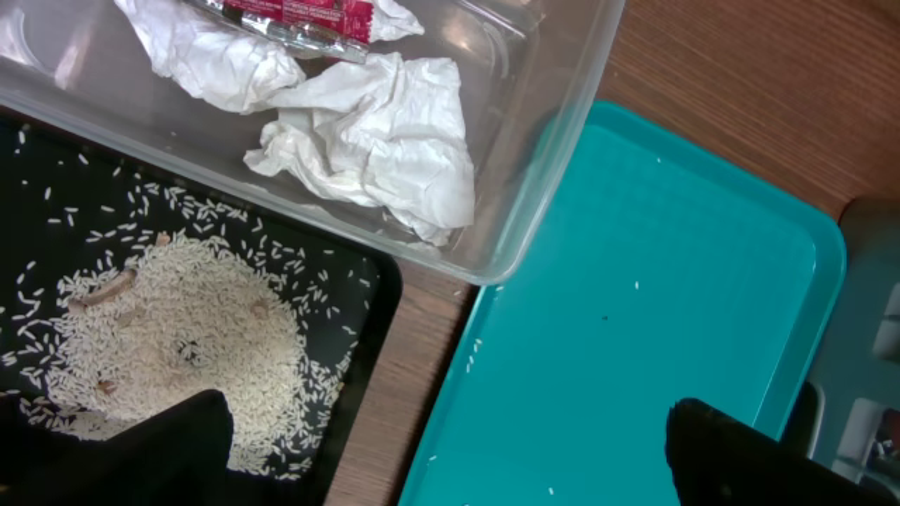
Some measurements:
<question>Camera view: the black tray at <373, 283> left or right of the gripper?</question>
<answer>left</answer>
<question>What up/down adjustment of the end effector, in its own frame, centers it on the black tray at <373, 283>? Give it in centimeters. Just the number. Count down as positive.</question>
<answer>8.3</answer>
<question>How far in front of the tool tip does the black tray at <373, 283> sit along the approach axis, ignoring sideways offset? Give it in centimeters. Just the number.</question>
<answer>20.2</answer>
